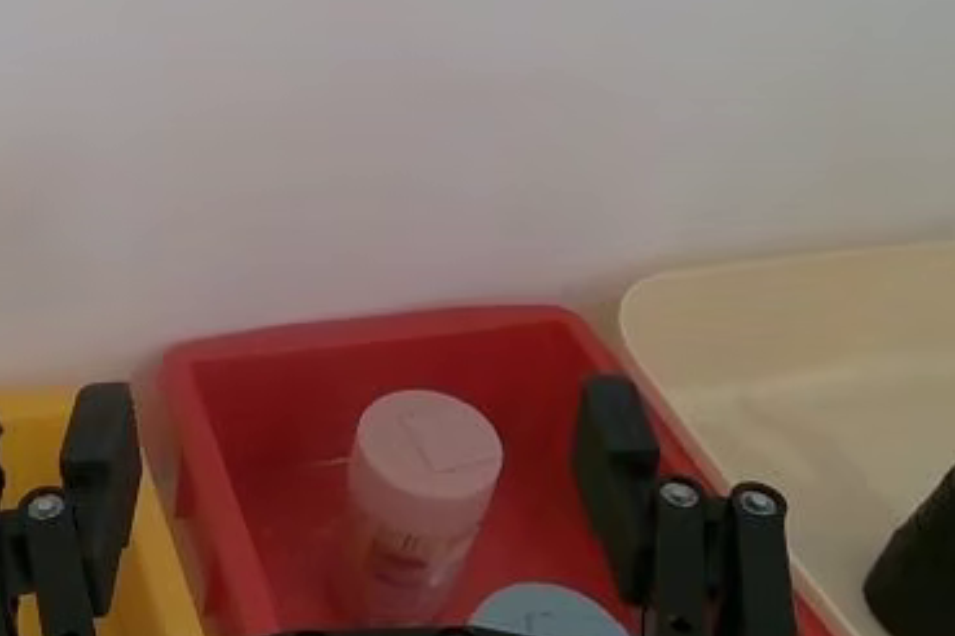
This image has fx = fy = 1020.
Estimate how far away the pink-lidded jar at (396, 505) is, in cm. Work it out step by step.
Actual span: about 4.6 cm
Opposite edges: (350, 495), (481, 525)
Span in pixels = sqrt((481 - 350)^2 + (525 - 495)^2) = 134 px
Depth = focal length * actual span / span in pixels = 1020 * 4.6 / 134 = 35.0 cm
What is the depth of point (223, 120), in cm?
33.5
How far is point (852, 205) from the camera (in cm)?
51.6
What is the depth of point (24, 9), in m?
0.283
